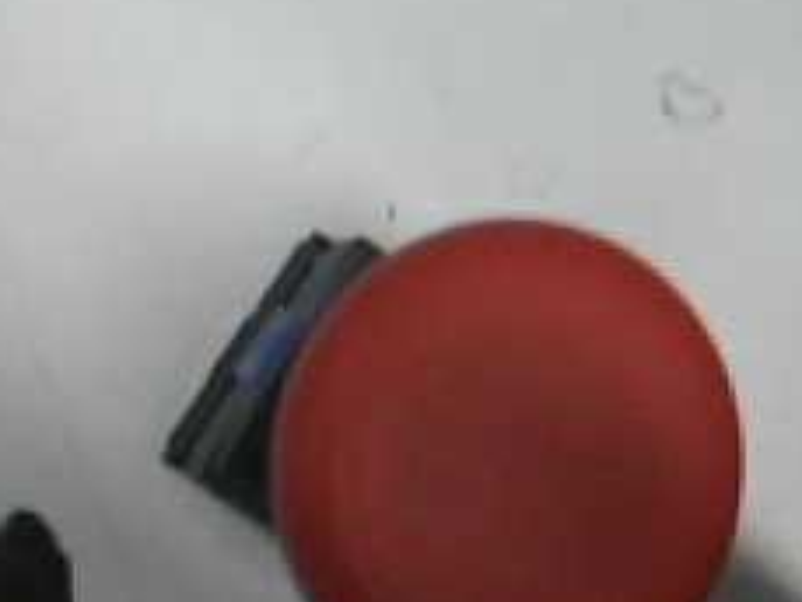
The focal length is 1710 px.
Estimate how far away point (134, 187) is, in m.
0.201
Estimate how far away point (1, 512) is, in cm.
19.4
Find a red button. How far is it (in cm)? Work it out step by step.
Position in the image: (506, 484)
Opposite edges: (271, 467), (740, 467)
Span in pixels = 740 - 271 = 469 px
Physical span ~ 3.8 cm
Distance = focal length * physical span / span in pixels = 1710 * 3.8 / 469 = 13.9 cm
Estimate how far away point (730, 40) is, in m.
0.226
